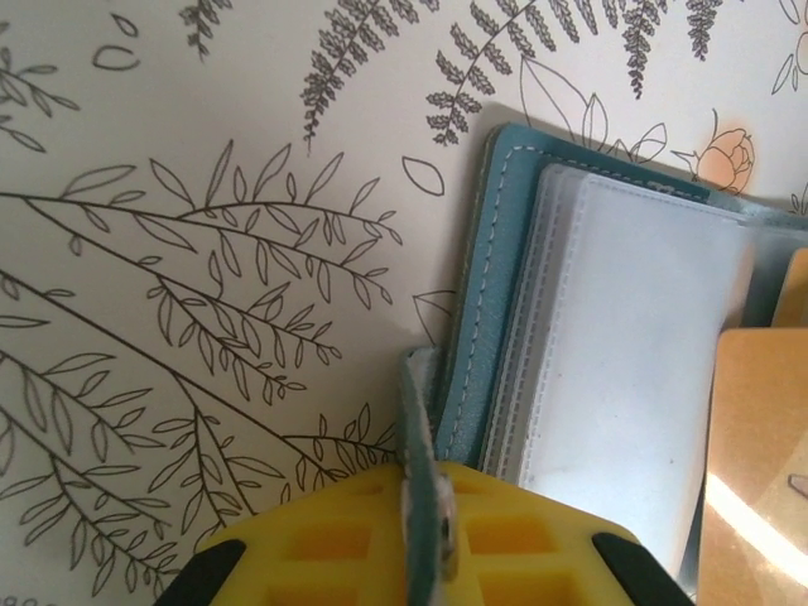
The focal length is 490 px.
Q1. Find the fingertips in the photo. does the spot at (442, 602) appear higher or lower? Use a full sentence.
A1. The spot at (442, 602) is lower in the photo.

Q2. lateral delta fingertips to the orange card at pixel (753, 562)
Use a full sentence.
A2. The left/right gap between the gripper fingers and the orange card at pixel (753, 562) measures 7.7 cm to the right.

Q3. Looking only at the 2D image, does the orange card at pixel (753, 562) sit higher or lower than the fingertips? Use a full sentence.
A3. The orange card at pixel (753, 562) is lower in the 2D image.

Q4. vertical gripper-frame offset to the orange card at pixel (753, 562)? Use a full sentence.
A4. In the wrist view, the vertical jog that puts the tool tip in line with the orange card at pixel (753, 562) is 3.0 cm down.

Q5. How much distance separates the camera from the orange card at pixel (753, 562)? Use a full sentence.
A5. The camera is separated from the orange card at pixel (753, 562) by 11.2 cm.

